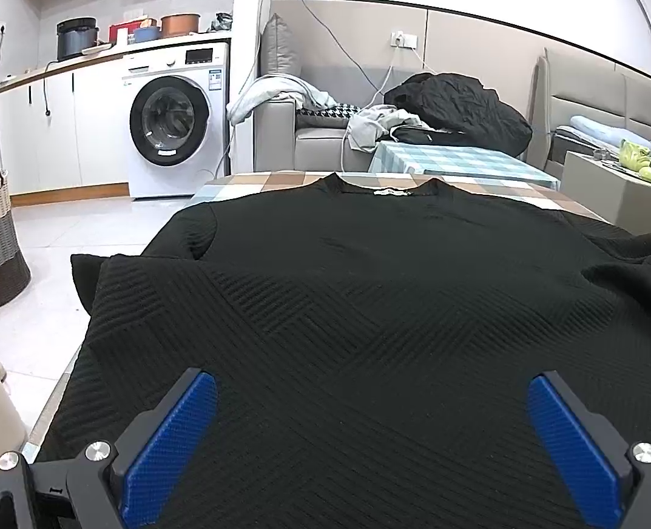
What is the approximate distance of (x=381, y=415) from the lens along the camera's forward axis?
0.230 meters

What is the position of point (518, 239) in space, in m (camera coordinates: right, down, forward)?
(0.286, -0.037, 0.505)

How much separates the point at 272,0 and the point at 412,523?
2.932m

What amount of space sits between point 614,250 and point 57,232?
7.940 feet

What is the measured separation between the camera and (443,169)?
138.7 centimetres

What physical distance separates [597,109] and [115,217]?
12.312ft

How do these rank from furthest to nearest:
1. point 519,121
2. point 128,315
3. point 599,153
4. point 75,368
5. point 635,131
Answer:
point 635,131
point 519,121
point 599,153
point 128,315
point 75,368

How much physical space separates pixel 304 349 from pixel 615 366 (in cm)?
28.0

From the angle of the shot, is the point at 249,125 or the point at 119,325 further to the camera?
the point at 249,125

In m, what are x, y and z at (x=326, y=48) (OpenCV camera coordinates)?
(-0.030, -1.559, 2.389)

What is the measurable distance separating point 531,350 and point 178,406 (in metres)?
0.291

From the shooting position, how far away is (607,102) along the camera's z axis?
2363mm

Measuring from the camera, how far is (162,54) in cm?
183.5

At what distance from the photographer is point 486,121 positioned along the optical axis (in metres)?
1.904

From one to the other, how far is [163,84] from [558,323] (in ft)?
7.410

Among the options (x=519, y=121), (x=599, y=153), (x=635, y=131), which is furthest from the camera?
(x=635, y=131)

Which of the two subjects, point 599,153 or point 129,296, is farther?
point 599,153

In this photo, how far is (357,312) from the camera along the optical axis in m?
0.308

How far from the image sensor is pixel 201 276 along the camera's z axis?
1.015 ft

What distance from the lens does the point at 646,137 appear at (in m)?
2.388

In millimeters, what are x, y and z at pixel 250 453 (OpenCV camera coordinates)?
(-47, 112, 201)

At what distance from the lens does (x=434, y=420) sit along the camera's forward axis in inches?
8.87

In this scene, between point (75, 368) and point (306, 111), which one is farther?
point (306, 111)
